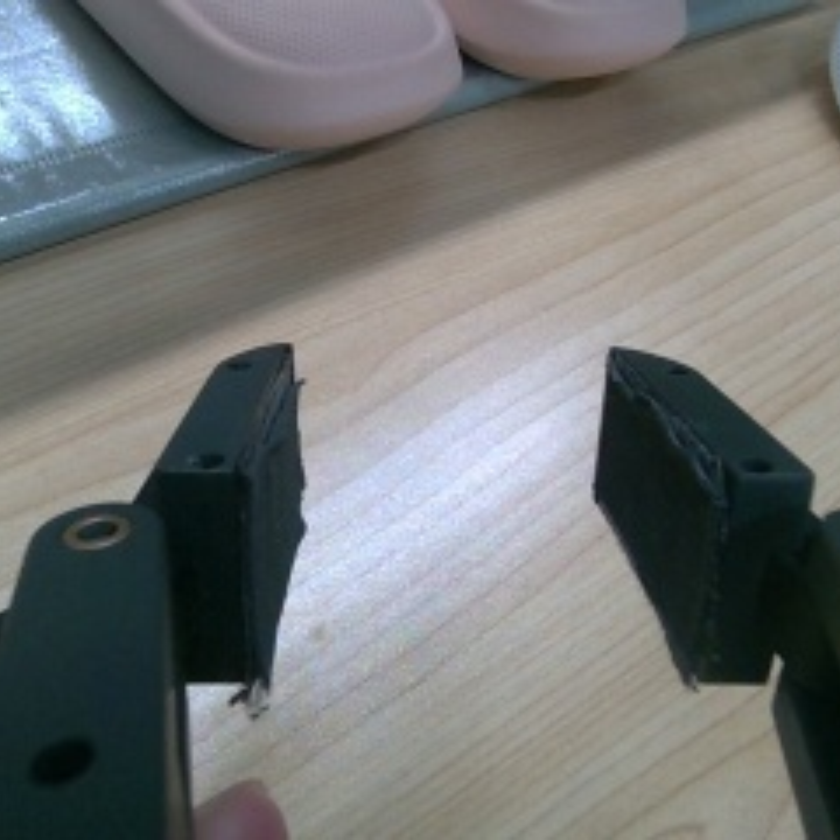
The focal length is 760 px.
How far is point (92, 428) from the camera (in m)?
0.174
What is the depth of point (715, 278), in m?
0.243
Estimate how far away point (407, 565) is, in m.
0.171
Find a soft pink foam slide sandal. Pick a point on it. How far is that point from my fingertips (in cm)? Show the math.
Where the fingertips would meet: pixel (470, 433), depth ≈ 11.2 cm
Soft pink foam slide sandal: pixel (306, 75), depth ≈ 20.0 cm
Ahead = object depth - fingertip depth = 20.0 - 11.2 = 8.8 cm
Right of the fingertips ≈ -3.5 cm
Down from the fingertips ≈ -9.3 cm
Distance = √(ahead² + right² + down²) = √(8.8² + (-3.5)² + (-9.3)²) = 13.3 cm
